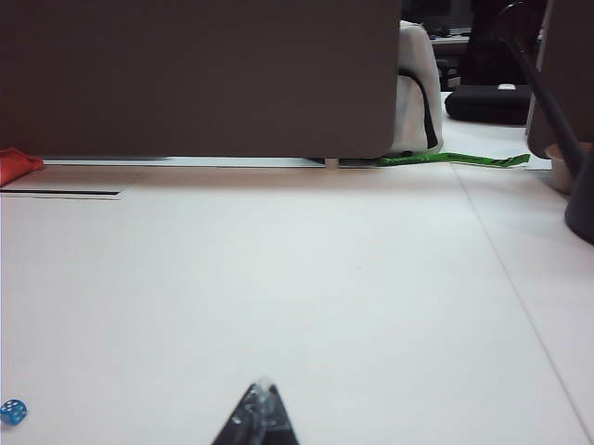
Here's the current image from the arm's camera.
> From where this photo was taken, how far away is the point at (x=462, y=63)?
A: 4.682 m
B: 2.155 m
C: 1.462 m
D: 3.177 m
D
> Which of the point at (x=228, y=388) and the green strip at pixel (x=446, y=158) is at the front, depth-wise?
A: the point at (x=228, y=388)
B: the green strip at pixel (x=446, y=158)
A
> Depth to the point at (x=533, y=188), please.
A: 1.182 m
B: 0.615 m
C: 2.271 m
B
